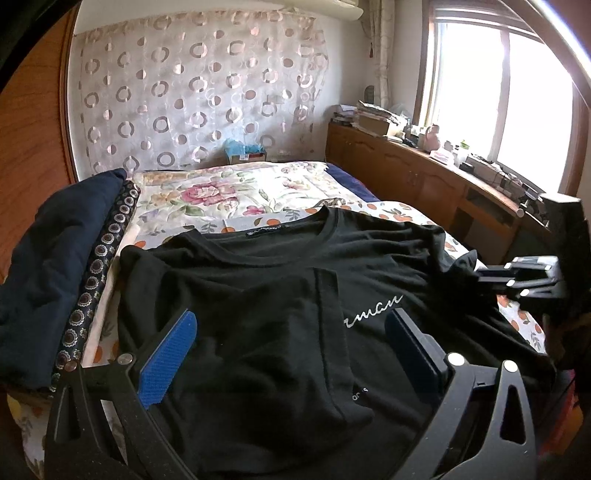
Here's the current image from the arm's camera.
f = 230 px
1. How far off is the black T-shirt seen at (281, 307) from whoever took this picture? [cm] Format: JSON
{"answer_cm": 20.0}
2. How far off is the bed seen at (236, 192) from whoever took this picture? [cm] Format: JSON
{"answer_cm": 100.9}
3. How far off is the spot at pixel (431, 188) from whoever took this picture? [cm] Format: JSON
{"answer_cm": 122.0}
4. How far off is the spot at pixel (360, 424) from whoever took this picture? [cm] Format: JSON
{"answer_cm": 11.6}
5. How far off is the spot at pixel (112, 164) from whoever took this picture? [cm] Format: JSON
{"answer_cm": 135.8}
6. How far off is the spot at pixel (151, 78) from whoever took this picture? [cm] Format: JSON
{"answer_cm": 111.0}
